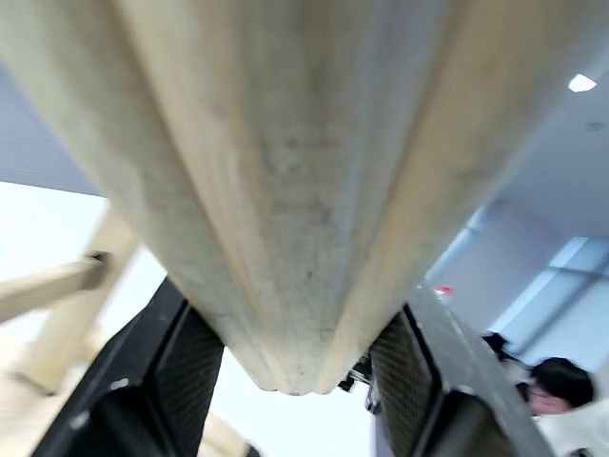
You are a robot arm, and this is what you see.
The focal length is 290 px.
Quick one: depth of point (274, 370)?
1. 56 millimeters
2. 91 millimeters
2
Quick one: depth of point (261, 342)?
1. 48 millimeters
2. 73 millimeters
2
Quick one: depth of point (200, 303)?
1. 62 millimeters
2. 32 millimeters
1
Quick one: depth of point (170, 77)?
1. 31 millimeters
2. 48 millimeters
1
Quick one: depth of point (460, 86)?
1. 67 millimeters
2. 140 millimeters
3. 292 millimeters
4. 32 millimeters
4
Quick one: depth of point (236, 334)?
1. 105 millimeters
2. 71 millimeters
2
